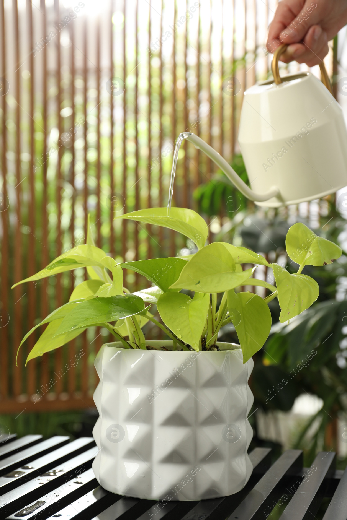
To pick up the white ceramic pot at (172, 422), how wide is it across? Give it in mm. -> It's about 137 mm across.
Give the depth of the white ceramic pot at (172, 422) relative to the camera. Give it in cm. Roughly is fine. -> About 58 cm.
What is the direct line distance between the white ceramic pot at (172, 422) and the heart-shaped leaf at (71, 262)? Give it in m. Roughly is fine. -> They're about 0.17 m apart.
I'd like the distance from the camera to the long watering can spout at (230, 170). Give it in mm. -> Approximately 668 mm.
